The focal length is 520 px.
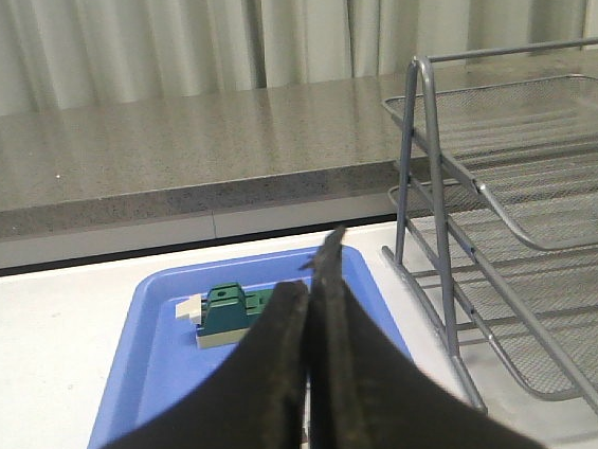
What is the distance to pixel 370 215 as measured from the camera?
75.8cm

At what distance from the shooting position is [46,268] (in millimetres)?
729

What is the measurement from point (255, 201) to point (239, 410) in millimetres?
654

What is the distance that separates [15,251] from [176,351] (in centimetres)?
32.2

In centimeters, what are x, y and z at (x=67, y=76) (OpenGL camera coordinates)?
(-52.1, 33.3, -116.9)

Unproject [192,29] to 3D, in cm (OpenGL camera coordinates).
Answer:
(-23.9, 43.6, -114.4)

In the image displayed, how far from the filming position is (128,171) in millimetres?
772

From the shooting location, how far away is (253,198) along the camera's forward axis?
71.8 centimetres

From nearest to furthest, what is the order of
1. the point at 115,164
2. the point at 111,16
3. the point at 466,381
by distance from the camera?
the point at 466,381
the point at 115,164
the point at 111,16

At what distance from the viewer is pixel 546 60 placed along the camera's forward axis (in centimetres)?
121.6

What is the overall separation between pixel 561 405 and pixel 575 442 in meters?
0.038

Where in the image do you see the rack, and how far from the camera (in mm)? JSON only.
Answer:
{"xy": [435, 205], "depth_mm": 449}

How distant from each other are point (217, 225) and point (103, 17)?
66.9 centimetres

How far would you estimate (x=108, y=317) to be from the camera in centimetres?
60.8

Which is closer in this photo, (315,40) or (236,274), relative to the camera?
(236,274)

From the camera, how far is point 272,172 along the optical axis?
71.4 centimetres

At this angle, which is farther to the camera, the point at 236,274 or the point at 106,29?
the point at 106,29

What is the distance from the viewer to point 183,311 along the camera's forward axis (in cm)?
52.9
